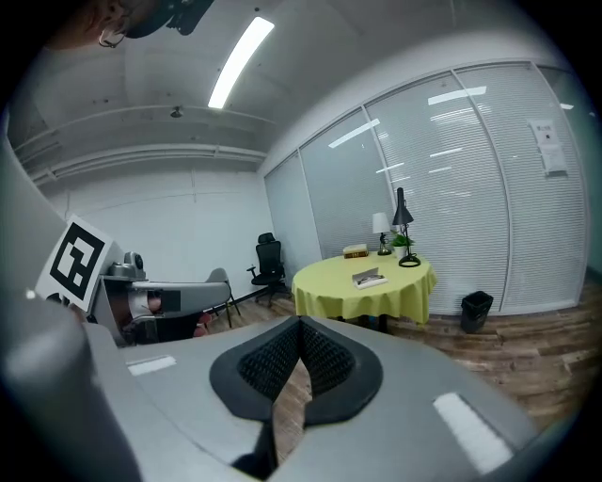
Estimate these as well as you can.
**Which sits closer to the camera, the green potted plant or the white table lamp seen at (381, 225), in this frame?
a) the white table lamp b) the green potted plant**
b) the green potted plant

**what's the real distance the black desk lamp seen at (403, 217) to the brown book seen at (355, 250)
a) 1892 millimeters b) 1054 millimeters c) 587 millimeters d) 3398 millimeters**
c) 587 millimeters

